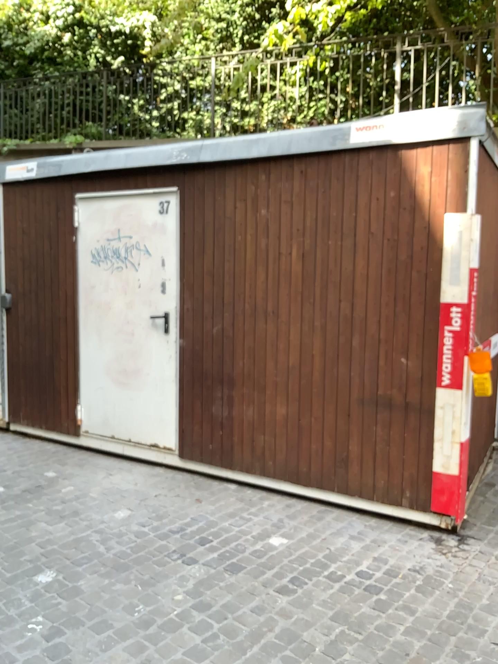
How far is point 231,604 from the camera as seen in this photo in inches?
101

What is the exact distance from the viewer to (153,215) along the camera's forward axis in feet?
14.0

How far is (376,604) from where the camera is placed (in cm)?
259

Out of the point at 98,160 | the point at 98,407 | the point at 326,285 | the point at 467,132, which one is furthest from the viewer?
the point at 98,407

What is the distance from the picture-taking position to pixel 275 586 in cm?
273

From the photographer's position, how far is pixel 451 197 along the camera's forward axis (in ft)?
10.4

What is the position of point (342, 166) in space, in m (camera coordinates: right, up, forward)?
(0.58, 1.03, 3.49)

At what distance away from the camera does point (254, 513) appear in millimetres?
3574

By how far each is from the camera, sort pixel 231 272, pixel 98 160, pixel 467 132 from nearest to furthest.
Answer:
pixel 467 132 → pixel 231 272 → pixel 98 160

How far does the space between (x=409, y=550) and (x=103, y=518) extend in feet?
5.99

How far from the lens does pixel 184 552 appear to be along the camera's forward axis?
304cm

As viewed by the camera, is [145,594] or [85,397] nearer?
[145,594]

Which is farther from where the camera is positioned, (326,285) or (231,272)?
(231,272)

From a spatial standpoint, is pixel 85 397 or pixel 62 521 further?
pixel 85 397

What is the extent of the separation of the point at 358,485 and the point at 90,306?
260 cm

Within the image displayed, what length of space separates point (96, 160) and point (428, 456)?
3.28 m

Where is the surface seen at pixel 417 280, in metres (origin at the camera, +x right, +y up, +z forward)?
(1.00, 0.30, 3.31)

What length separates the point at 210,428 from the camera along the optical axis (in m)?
4.16

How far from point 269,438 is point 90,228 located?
2.30 meters

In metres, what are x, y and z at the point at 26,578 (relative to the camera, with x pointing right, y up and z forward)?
(-1.11, -1.23, 2.76)

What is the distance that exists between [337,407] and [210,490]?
3.65 ft

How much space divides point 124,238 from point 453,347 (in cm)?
263

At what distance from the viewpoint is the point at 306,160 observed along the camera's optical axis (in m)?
3.61
